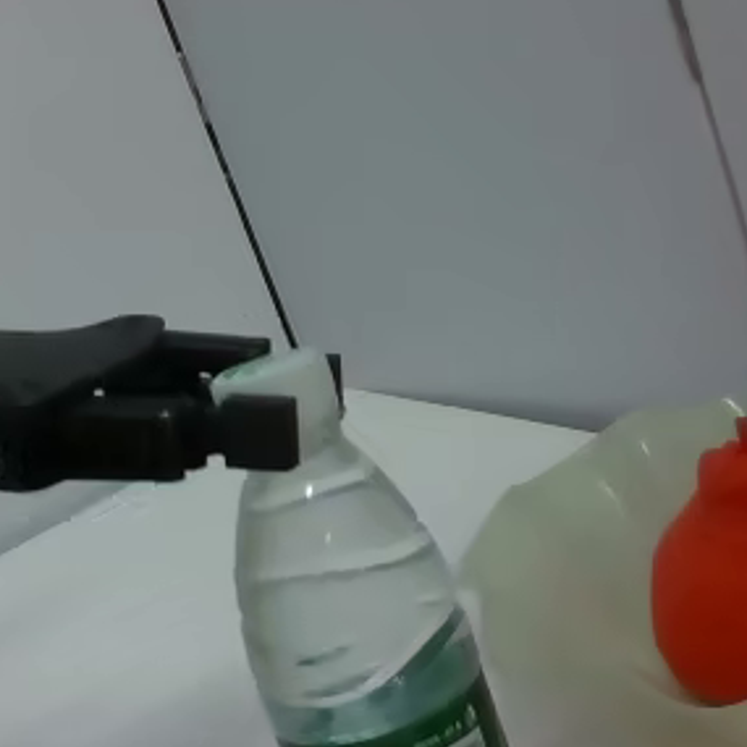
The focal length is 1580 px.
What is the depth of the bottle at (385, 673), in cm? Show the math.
Physical size: about 5.8 cm
Edges: (268, 712), (475, 645)
Size in pixels = sqrt((475 - 268)^2 + (712 - 645)^2) = 218 px
Distance from the camera = focal length * physical size / size in pixels = 1580 * 5.8 / 218 = 42.0 cm
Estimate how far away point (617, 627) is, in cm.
57.6
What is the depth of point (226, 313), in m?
1.012
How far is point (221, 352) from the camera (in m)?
0.439
